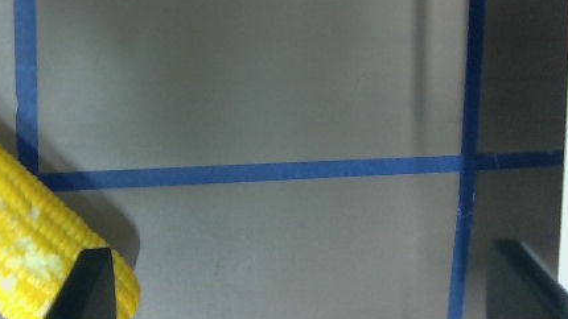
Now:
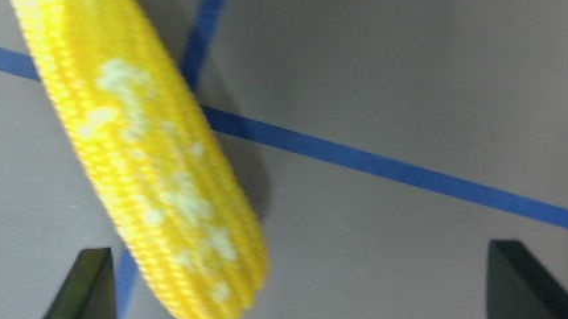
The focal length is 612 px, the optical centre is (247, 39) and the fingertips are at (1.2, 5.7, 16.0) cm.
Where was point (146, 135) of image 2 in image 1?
out of view
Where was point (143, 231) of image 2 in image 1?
[4, 298]
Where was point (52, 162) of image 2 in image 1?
out of view
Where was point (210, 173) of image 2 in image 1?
[54, 229]
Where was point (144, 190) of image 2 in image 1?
out of view
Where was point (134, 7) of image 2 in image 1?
out of view
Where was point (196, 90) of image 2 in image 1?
[37, 162]
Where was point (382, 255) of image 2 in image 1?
[255, 248]
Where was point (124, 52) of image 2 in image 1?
out of view
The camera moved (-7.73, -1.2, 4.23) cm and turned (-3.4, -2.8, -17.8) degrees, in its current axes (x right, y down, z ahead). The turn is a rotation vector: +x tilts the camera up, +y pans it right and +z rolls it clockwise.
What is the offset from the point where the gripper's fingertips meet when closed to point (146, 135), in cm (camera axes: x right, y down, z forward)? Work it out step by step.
Match in image 1: out of view, so can't triangulate
Depth: about 22.3 cm
Right of the camera = (x - centre x) * depth / focal length = (146 - 247) * 22.3 / 612 = -3.7 cm
Down from the camera = (y - centre y) * depth / focal length = (135 - 39) * 22.3 / 612 = 3.5 cm
Offset = (right, down, depth) - fingertips = (-3.7, 3.5, 22.3) - (1.2, 5.7, 16.0) = (-4.9, -2.2, 6.3) cm
Would the fingertips close on that exact spot? no
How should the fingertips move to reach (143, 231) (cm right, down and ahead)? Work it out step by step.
Match in image 1: (4, 298)
Lens distortion: small
Without the rotation = (4, 298) rotated by (3.4, 2.8, 17.8) degrees = (-17, 174)
Disparity in x = -17 - 143 = -160 px
Pixels from centre = -17 - 247 = -264 px
Depth = (focal length * move right - pixels from centre * move ahead) / disparity = (612 * (-7.73) - (-264) * 4.23) / (-160) = (-4730.76 - (-1116.72)) / (-160) = -3614.04 / (-160) = 22.6 cm
Right of the camera = (x - centre x) * depth / focal length = (143 - 247) * 22.6 / 612 = -3.8 cm
Down from the camera = (y - centre y) * depth / focal length = (231 - 39) * 22.6 / 612 = 7.1 cm
Offset = (right, down, depth) - fingertips = (-3.8, 7.1, 22.6) - (1.2, 5.7, 16.0) = (-5.0, 1.4, 6.6) cm
Would the fingertips close on that exact spot? no
